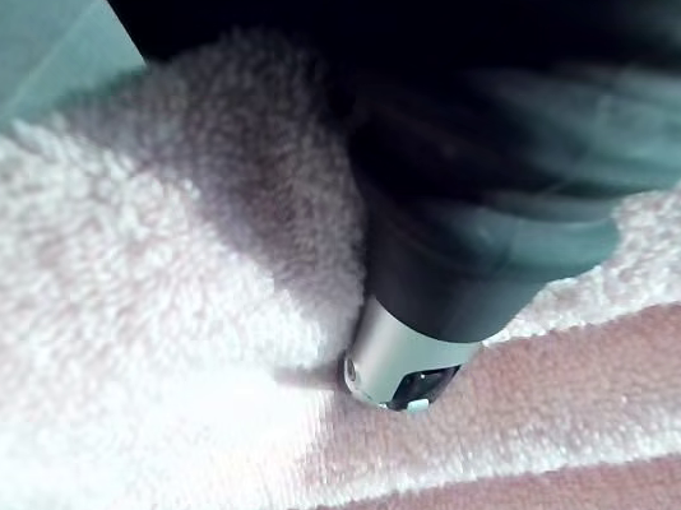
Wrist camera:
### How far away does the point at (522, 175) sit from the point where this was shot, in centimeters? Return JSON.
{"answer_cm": 6}

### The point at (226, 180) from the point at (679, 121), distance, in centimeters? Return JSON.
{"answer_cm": 9}

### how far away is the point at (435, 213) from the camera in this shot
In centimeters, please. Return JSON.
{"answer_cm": 7}

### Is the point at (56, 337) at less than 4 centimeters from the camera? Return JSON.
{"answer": false}

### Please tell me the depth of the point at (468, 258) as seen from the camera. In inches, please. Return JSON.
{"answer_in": 3}

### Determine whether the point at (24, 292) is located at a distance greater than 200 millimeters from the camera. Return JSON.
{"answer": false}

